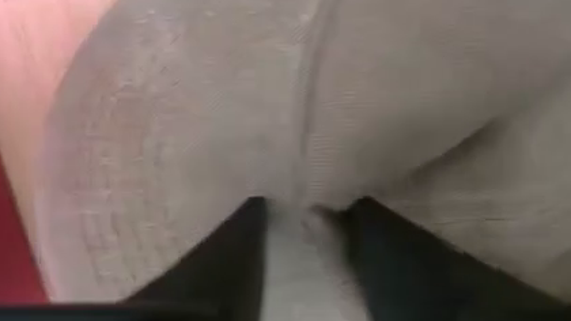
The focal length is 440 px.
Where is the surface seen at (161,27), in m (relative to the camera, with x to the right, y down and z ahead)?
(-0.030, -0.032, 0.103)

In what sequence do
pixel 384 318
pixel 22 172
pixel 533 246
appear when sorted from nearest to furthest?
pixel 384 318 → pixel 533 246 → pixel 22 172

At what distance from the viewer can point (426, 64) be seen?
97mm

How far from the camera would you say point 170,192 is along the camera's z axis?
0.12 metres

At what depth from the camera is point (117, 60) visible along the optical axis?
0.353 ft

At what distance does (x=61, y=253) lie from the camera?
128mm

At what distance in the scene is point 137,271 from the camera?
125 mm

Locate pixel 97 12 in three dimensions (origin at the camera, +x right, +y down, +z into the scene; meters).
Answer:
(-0.054, -0.043, 0.123)

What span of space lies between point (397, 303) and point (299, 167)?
42mm

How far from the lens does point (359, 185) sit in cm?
10.9

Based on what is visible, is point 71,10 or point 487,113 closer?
point 487,113

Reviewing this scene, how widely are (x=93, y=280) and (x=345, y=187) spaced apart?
79 mm

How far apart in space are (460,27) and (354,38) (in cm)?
2.2

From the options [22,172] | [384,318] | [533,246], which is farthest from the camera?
[22,172]

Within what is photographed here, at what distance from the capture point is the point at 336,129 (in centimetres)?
10.4

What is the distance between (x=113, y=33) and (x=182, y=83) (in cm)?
2.2

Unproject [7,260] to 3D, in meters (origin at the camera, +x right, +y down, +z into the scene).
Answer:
(-0.097, 0.035, 0.151)

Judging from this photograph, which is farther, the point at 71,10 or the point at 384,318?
the point at 71,10

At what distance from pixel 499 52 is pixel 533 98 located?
1.4 centimetres

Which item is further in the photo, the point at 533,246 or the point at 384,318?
the point at 533,246

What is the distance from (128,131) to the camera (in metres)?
0.11

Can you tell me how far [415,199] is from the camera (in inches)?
4.31

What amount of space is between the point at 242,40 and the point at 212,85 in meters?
0.01
